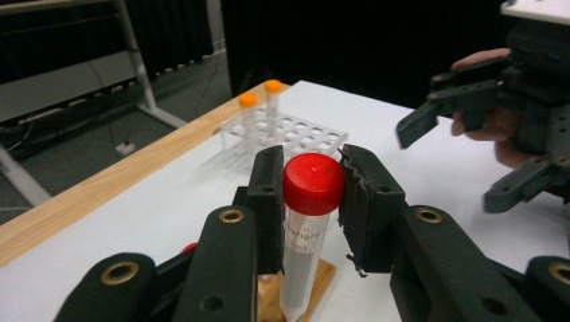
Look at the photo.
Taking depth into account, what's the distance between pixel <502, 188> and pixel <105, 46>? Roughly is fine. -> 228 centimetres.
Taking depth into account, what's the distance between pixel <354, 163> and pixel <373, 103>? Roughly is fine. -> 56 centimetres.
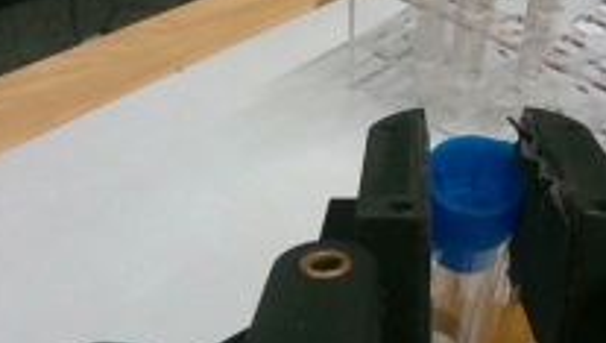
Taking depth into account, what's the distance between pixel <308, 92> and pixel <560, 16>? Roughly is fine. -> 14 centimetres.
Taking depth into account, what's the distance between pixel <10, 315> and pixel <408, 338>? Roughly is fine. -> 22 centimetres.
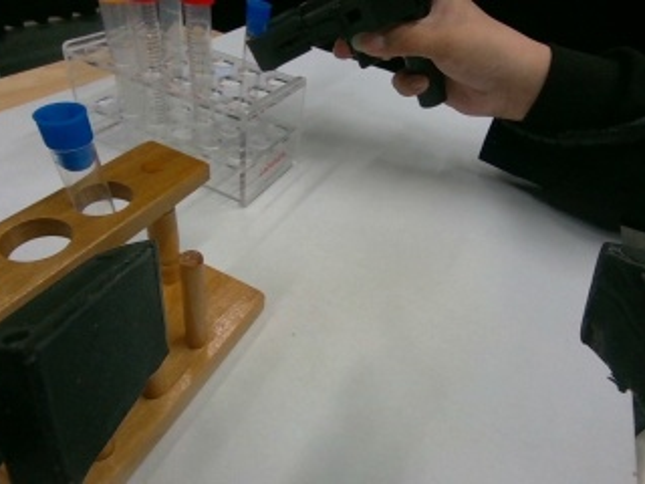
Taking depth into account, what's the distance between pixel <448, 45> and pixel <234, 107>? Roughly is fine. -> 15 centimetres.
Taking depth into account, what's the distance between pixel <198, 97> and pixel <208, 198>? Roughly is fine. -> 7 centimetres.
